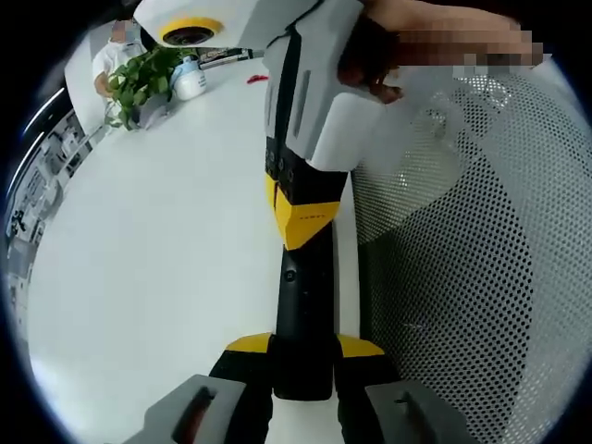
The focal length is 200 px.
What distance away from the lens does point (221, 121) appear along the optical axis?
292 millimetres

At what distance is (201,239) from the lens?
166mm

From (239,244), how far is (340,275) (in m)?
0.090

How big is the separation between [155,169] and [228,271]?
23.8cm

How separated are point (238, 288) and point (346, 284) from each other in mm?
84

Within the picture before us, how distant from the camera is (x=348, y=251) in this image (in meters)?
0.157

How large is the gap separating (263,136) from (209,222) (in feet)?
0.511

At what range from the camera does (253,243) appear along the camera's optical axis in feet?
0.537

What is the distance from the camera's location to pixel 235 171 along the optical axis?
21.3 cm

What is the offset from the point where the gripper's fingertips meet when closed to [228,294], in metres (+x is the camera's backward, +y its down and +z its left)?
(-0.017, -0.006, 0.059)

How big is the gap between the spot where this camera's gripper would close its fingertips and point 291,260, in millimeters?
36

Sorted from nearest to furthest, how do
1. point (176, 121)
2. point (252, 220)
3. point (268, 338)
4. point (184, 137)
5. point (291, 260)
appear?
point (268, 338), point (291, 260), point (252, 220), point (184, 137), point (176, 121)

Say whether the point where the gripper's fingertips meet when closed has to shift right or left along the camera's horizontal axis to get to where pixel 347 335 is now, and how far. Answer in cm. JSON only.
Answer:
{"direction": "right", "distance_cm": 3.1}

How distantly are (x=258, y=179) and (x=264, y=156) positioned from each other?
0.142 feet

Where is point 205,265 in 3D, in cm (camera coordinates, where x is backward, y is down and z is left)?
(-15.3, 2.4, 8.8)

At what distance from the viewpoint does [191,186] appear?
0.667ft

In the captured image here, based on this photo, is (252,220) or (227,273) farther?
(252,220)

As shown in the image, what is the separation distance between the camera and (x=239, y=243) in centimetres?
16.4

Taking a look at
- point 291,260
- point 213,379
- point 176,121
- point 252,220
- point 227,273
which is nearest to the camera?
point 213,379

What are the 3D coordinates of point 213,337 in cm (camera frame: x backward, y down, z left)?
(-12.3, 7.6, 7.1)

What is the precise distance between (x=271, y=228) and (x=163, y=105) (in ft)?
1.753

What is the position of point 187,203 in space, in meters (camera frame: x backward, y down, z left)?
(-0.189, -0.038, 0.135)

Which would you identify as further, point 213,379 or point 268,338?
point 268,338

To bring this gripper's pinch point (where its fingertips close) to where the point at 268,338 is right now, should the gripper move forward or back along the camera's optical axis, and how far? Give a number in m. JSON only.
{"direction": "back", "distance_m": 0.028}

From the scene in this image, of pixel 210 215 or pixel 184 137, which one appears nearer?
pixel 210 215

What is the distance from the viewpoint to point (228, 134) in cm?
26.2

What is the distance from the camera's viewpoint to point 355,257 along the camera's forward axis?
15.4cm
